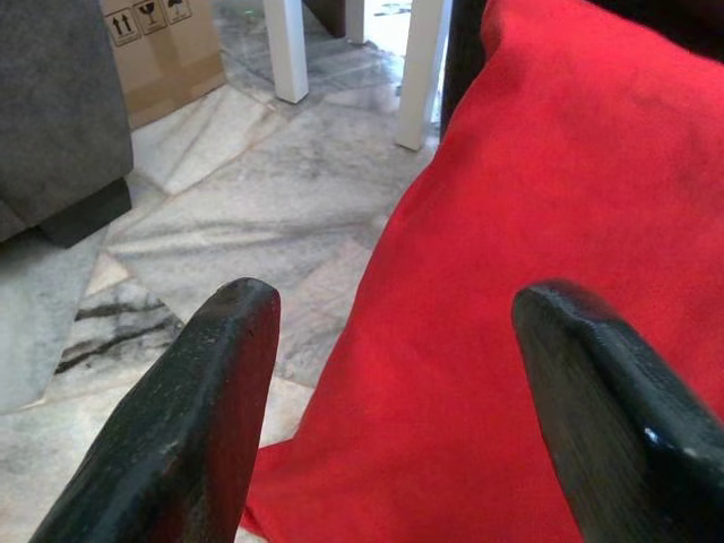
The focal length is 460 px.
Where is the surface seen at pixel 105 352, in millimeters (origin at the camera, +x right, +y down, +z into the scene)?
(-348, 110, 617)

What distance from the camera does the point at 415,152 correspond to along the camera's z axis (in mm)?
857

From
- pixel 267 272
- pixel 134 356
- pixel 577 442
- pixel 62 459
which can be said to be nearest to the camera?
pixel 577 442

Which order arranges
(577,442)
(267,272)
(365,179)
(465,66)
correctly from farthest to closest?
(365,179)
(267,272)
(465,66)
(577,442)

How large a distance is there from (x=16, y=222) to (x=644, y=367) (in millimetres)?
750

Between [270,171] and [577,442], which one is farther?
[270,171]

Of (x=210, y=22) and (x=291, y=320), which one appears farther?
(x=210, y=22)

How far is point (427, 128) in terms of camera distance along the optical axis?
32.67 inches

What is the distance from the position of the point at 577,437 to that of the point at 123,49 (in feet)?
2.993

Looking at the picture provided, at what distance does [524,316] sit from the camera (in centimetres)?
9.8

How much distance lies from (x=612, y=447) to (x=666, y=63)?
0.266 m

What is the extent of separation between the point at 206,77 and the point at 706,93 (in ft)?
2.915

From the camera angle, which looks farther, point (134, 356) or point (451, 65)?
point (134, 356)

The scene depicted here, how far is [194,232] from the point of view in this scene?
0.736 meters

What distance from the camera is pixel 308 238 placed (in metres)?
0.736

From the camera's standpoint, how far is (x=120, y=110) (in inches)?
24.56

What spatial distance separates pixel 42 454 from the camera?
0.542 metres

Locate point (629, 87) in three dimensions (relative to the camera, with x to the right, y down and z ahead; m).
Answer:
(0.148, -0.102, 0.252)

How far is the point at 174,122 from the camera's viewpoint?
88.1 centimetres

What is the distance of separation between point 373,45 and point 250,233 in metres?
0.598

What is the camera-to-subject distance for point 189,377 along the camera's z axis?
0.063 meters

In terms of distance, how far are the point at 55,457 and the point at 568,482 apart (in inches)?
25.13

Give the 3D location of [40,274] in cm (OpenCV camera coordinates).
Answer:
(-48.3, 0.4, 68.3)
